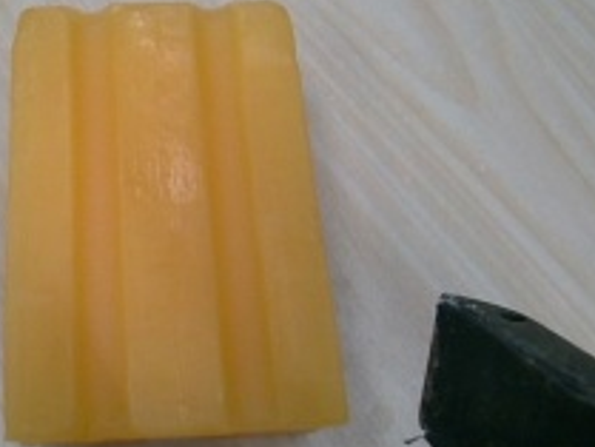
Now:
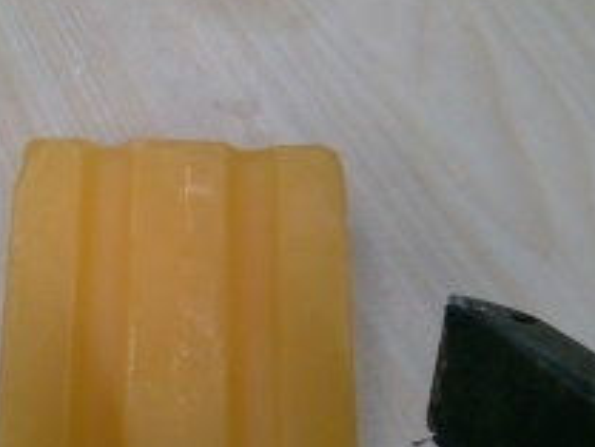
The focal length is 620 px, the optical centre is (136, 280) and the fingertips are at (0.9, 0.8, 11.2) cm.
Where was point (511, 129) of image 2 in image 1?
[432, 9]
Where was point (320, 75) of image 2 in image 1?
out of view
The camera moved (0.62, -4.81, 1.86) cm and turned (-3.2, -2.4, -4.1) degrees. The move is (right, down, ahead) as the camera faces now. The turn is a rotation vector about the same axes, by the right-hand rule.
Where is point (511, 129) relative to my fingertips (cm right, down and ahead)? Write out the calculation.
Same point in image 1: (432, 9)
Lens distortion: small
Without the rotation = (432, 9) rotated by (3.2, 2.4, 4.1) degrees = (494, -16)
Parallax in y = -16 - 129 = -145 px
Pixels from centre = -16 - 280 = -296 px
Depth = (focal length * move down - pixels from centre * move ahead) / parallax = (620 * (-4.81) - (-296) * 1.86) / (-145) = (-2982.2 - (-550.56)) / (-145) = -2431.64 / (-145) = 16.8 cm
Right of the camera = (x - centre x) * depth / focal length = (511 - 136) * 16.8 / 620 = 10.2 cm
Down from the camera = (y - centre y) * depth / focal length = (129 - 280) * 16.8 / 620 = -4.1 cm
From the fingertips = (right, down, depth) - fingertips = (10.2, -4.1, 16.8) - (0.9, 0.8, 11.2) = (9.3, -4.9, 5.6) cm
If I closed now, would that point be between the fingertips? no
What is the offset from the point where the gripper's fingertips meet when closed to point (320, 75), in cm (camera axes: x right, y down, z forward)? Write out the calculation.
Same point in image 1: out of view, so can't triangulate
Depth ~ 17.1 cm
Right of the camera = (x - centre x) * depth / focal length = (320 - 136) * 17.1 / 620 = 5.1 cm
Down from the camera = (y - centre y) * depth / focal length = (75 - 280) * 17.1 / 620 = -5.7 cm
From the fingertips = (right, down, depth) - fingertips = (5.1, -5.7, 17.1) - (0.9, 0.8, 11.2) = (4.2, -6.5, 5.9) cm
If I closed now, would that point be between the fingertips? no
